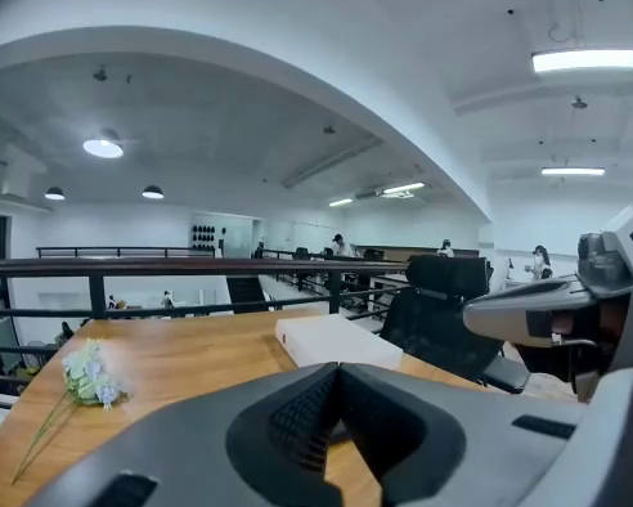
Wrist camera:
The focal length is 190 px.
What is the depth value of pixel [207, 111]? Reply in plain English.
In this image, the depth of pixel [207, 111] is roughly 2.58 m.

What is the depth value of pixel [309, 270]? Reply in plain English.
In this image, the depth of pixel [309, 270] is roughly 1.11 m.

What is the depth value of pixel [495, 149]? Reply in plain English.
In this image, the depth of pixel [495, 149] is roughly 2.65 m.

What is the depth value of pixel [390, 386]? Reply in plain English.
In this image, the depth of pixel [390, 386] is roughly 0.07 m.

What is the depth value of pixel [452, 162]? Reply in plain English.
In this image, the depth of pixel [452, 162] is roughly 2.13 m.

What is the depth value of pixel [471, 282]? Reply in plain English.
In this image, the depth of pixel [471, 282] is roughly 0.56 m.

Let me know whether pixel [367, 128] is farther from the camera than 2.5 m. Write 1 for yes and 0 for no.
0

